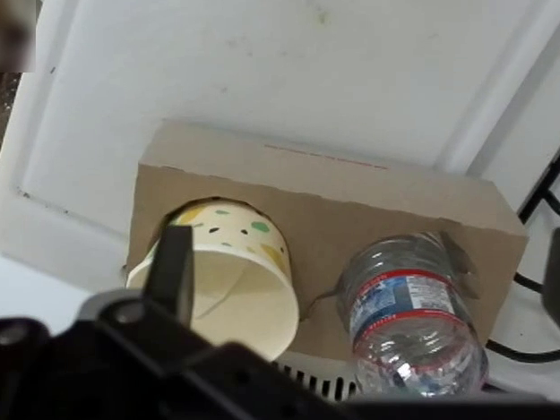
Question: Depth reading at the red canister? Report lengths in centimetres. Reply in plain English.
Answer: I can't spot any red canister.

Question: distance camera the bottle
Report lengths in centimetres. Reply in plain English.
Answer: I'd say 31.7 cm.

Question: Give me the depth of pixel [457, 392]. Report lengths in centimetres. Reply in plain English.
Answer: About 30.4 cm.

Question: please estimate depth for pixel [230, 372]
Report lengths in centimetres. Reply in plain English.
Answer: Approximately 9.2 cm.

